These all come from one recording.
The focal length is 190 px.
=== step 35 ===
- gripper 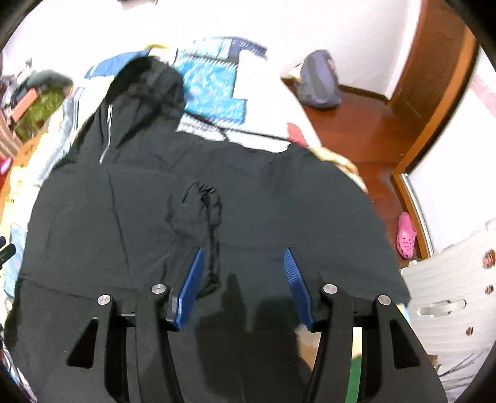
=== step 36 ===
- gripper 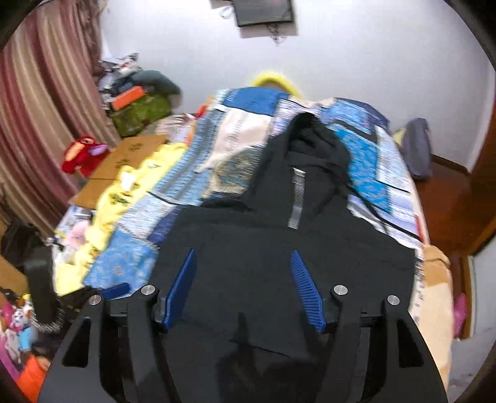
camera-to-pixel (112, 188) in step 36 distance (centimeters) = 57.8
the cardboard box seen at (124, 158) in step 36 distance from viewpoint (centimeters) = 77.8
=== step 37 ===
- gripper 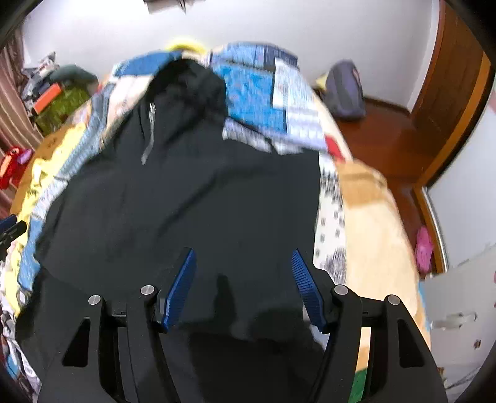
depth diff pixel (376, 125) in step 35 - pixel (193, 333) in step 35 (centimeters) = 96.9
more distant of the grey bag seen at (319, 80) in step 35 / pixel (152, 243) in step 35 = grey bag seen at (319, 80) in step 35
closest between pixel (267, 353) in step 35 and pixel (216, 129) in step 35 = pixel (267, 353) in step 35
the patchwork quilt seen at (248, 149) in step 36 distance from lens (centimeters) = 49.7
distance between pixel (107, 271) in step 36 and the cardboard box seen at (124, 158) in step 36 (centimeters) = 61.5
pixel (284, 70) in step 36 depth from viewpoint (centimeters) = 110.6
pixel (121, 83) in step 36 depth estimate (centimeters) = 108.0
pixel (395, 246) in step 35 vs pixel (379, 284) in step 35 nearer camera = pixel (379, 284) in step 35
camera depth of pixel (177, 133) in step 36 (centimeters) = 67.6
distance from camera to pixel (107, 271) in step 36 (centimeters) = 36.4
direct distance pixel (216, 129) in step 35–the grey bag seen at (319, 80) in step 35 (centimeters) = 113.7
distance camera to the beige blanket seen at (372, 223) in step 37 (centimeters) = 22.2
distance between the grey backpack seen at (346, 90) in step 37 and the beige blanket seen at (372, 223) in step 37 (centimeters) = 122.0
